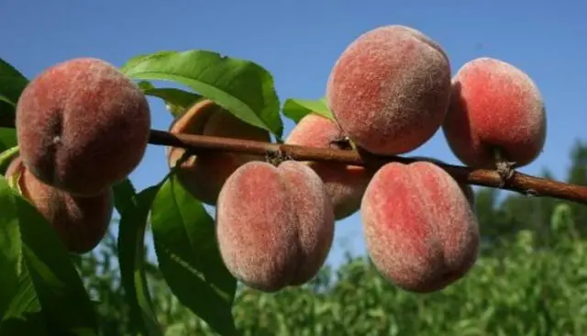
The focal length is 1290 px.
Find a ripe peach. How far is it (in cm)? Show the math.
Pixel: (82, 126)
Endpoints: (45, 183), (118, 71)
Apparent span = sqrt((118 - 45)**2 + (183 - 71)**2) = 134 px
Actual span ~ 6.2 cm
Distance = focal length * actual span / apparent span = 1290 * 6.2 / 134 = 59.7 cm
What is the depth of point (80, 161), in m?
0.59
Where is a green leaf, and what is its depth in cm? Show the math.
Pixel: (216, 82)
Endpoints: (134, 58), (279, 106)
Apparent span = sqrt((279 - 134)**2 + (106 - 58)**2) = 153 px
Actual span ~ 8.3 cm
Distance = focal length * actual span / apparent span = 1290 * 8.3 / 153 = 70.0 cm
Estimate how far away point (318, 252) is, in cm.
62.2
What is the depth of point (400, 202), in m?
0.62
